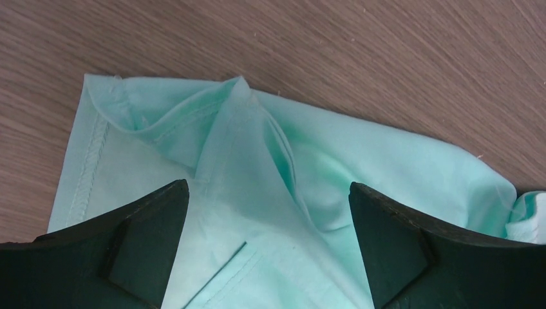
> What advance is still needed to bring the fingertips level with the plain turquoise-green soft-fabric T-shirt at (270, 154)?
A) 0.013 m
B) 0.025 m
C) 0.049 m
B)
